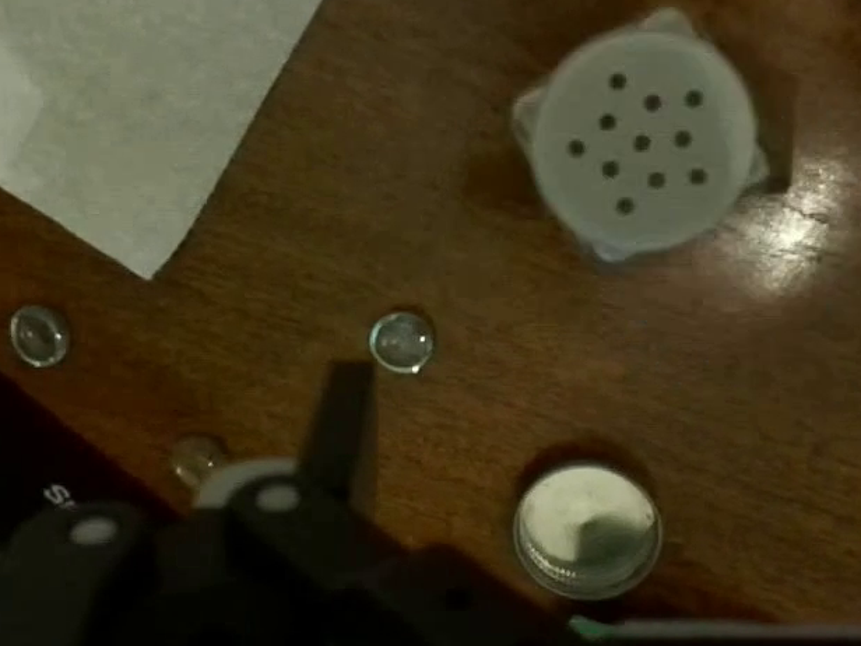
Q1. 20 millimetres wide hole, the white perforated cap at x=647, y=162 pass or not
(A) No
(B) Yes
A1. A

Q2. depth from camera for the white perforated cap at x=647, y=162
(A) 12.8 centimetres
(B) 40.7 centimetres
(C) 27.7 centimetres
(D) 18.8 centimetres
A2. D

